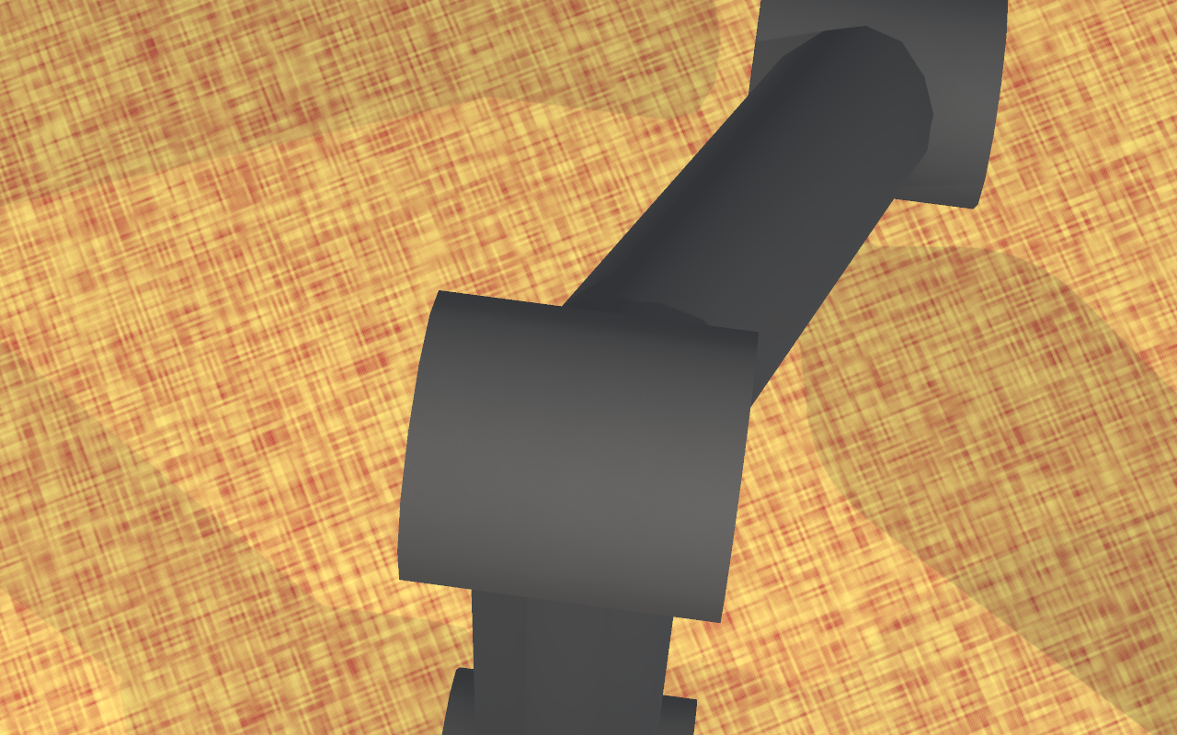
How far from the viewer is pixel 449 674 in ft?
3.386

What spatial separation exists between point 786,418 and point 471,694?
0.212m

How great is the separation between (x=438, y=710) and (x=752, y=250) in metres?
0.332

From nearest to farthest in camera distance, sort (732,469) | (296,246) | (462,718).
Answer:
(732,469) < (462,718) < (296,246)

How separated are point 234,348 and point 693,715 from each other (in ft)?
0.847

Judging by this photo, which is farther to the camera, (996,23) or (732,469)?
(996,23)

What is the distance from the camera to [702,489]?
2.139 ft

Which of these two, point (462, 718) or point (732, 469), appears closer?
point (732, 469)

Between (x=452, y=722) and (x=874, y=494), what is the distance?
22.7 centimetres

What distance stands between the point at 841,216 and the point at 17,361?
1.253 ft

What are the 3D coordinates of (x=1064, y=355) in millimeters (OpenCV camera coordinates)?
(171, -4, 1064)

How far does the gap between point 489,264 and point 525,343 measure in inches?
16.20

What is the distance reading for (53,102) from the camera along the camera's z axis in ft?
3.579

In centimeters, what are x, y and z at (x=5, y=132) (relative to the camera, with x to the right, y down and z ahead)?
(-21.3, -8.6, 108.8)

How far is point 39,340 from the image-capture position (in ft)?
3.496

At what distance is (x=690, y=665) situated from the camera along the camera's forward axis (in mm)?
1033

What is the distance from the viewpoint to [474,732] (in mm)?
882

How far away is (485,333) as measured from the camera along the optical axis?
665mm

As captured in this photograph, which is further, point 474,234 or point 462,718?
point 474,234

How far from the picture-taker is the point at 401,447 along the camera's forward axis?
3.460ft

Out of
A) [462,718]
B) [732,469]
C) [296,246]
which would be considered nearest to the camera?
[732,469]

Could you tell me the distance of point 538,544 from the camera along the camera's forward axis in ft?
2.165

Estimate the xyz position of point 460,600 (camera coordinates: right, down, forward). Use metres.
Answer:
(-0.045, 0.082, 1.039)
